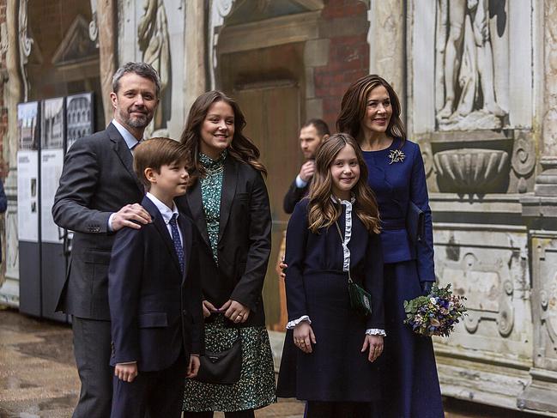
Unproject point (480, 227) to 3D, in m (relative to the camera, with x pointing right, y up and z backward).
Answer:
(1.22, -0.11, -6.14)

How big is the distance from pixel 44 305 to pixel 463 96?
18.6ft

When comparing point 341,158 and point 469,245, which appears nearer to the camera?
point 341,158

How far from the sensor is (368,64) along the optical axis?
7.01m

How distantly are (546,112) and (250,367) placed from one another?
2.44m

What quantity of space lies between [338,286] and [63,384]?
3450mm

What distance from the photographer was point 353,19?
7.18m

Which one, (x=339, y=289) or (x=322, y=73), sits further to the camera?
(x=322, y=73)

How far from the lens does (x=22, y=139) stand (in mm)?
10891

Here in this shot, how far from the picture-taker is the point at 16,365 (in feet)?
26.0

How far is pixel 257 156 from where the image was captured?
15.4 ft

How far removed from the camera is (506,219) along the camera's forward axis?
19.7 ft

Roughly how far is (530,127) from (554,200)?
0.46 m

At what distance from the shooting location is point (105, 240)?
13.5ft

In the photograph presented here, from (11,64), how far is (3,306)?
2723 mm

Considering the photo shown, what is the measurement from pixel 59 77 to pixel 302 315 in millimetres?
6985

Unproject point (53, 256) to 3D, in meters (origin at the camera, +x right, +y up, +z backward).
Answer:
(-2.26, -0.47, -10.23)

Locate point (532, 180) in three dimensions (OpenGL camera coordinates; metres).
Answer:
(1.46, 0.16, -5.87)

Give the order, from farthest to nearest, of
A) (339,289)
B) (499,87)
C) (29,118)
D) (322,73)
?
1. (29,118)
2. (322,73)
3. (499,87)
4. (339,289)

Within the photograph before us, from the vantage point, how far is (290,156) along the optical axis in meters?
7.95

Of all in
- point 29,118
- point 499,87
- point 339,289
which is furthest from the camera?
point 29,118

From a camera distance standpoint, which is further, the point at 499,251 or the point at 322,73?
the point at 322,73

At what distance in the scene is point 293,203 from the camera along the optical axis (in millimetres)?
6406
